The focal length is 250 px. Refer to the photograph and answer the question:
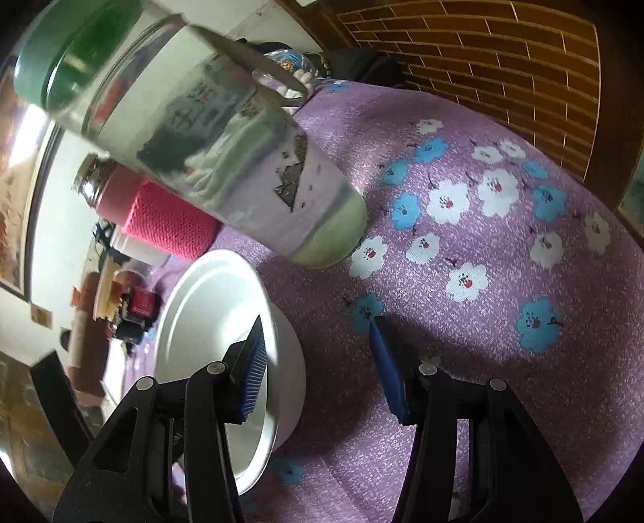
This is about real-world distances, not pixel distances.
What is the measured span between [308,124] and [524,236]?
0.761 feet

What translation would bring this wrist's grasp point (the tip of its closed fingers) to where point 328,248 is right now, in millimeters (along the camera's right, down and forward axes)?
(5, -45, 16)

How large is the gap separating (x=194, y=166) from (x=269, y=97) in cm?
4.3

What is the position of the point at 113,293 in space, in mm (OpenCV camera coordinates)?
(-313, 46, 283)

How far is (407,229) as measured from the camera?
0.13m

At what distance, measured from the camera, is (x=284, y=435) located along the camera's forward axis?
104 mm

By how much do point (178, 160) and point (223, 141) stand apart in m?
0.02

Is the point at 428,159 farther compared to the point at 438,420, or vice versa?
the point at 428,159

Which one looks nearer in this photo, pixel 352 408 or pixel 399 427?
pixel 399 427

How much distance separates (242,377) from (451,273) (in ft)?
0.34

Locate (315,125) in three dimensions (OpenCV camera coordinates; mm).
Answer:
(-2, -144, 231)

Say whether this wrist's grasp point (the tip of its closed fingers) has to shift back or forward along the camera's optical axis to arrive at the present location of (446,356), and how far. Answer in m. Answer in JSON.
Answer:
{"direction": "back", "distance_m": 0.031}

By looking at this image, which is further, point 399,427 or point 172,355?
point 172,355

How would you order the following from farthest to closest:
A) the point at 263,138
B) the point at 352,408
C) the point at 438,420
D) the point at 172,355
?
the point at 172,355 → the point at 352,408 → the point at 263,138 → the point at 438,420

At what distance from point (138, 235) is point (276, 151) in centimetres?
23.1

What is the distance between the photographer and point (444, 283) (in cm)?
11.0

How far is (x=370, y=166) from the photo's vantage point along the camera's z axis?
0.17 meters

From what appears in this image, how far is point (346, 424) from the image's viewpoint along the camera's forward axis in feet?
0.38

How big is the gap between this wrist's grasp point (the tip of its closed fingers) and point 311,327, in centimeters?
2.6

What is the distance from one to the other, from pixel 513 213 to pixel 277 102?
0.399 feet

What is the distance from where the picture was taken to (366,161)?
16.8 centimetres

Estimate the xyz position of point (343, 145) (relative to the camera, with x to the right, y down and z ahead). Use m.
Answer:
(0.021, -0.098, 0.190)

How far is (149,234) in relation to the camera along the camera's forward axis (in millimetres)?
231

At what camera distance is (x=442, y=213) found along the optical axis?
0.12m

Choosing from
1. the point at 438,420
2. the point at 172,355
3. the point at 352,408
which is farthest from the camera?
the point at 172,355

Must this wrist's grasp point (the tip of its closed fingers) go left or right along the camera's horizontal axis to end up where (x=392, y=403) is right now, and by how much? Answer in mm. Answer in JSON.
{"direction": "right", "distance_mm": 26}

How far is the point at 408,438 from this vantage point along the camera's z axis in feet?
0.30
